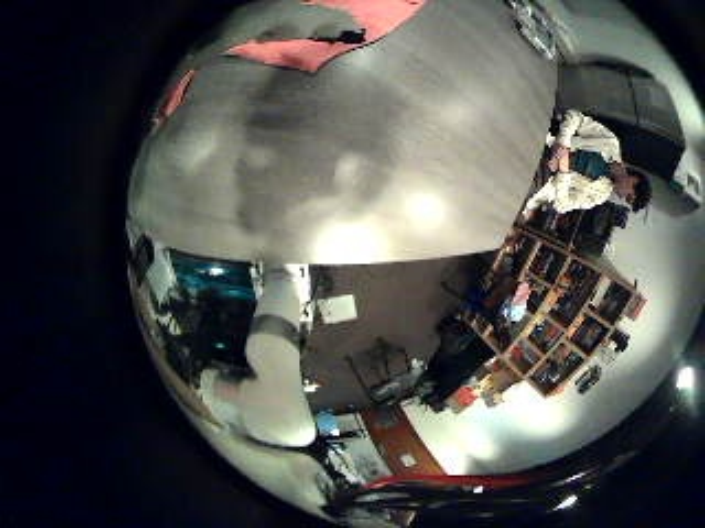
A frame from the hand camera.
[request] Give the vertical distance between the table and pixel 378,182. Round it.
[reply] 0 centimetres
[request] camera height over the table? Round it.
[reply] 26 centimetres
